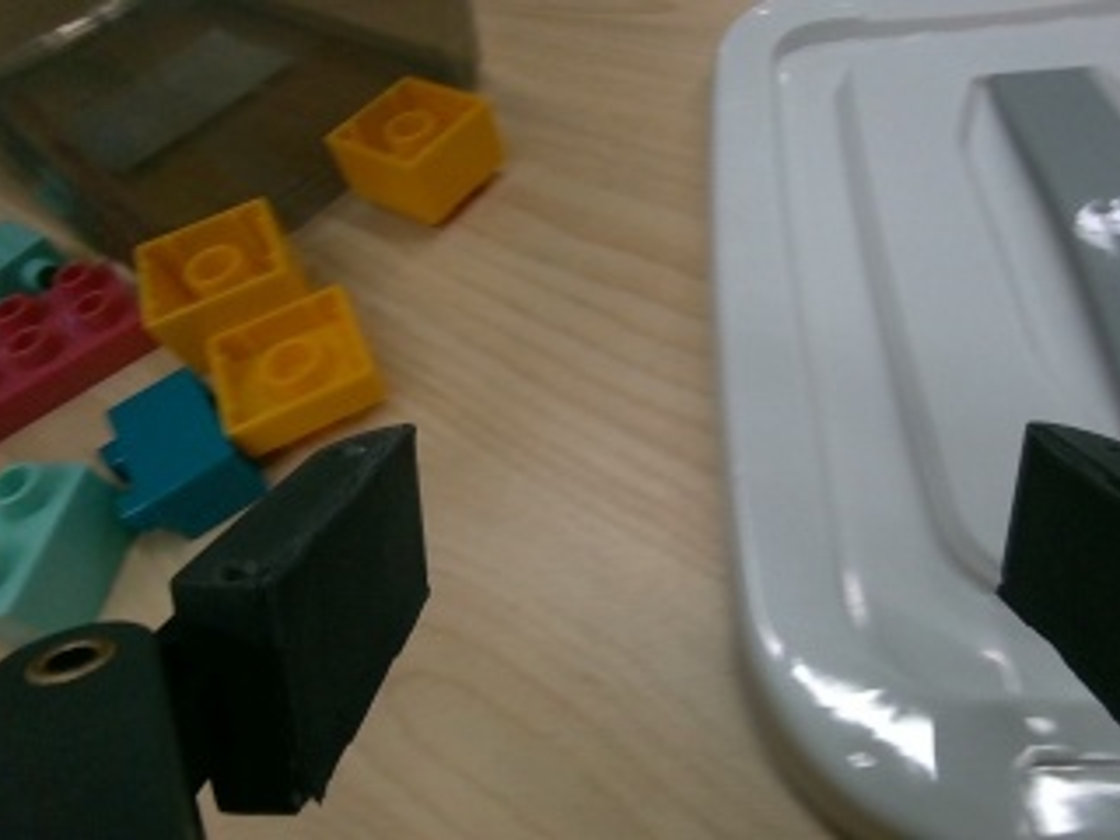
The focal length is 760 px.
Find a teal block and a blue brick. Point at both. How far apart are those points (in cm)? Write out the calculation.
Teal block: pixel (29, 575), depth: about 13.4 cm
Blue brick: pixel (173, 456), depth: about 15.0 cm
Offset in the image plane: about 2.6 cm
Depth offset = 15.0 - 13.4 = 1.6 cm
Distance = sqrt(offset in the image plane^2 + depth offset^2) = sqrt(2.6^2 + 1.6^2) = 3.1 cm
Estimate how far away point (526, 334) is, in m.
0.180
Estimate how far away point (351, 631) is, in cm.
7.4
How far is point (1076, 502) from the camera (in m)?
0.080
